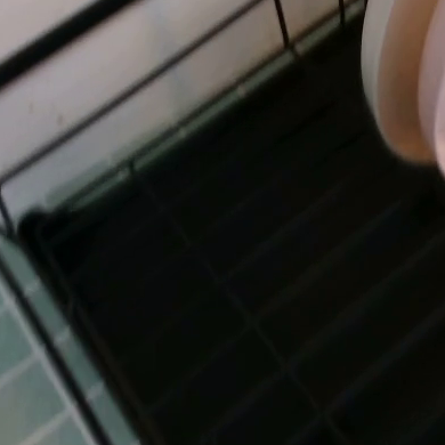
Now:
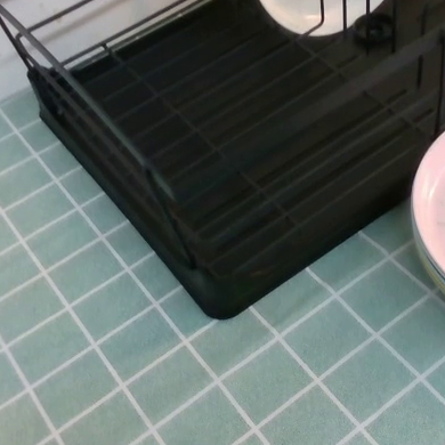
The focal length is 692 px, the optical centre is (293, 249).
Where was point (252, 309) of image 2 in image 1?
out of view
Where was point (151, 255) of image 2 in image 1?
out of view
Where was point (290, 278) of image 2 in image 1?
out of view
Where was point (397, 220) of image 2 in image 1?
out of view
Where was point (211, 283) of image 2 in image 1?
out of view
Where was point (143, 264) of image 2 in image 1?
out of view
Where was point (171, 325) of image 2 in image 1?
out of view
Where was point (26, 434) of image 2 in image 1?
out of view
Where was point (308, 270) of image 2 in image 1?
out of view
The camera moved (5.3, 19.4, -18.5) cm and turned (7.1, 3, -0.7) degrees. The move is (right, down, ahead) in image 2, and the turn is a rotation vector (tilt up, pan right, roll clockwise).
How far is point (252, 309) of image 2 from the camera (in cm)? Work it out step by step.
In image 1: out of view, so can't triangulate
Estimated depth: about 45.1 cm
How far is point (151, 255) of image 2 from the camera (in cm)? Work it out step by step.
In image 1: out of view, so can't triangulate
Estimated depth: about 48.5 cm
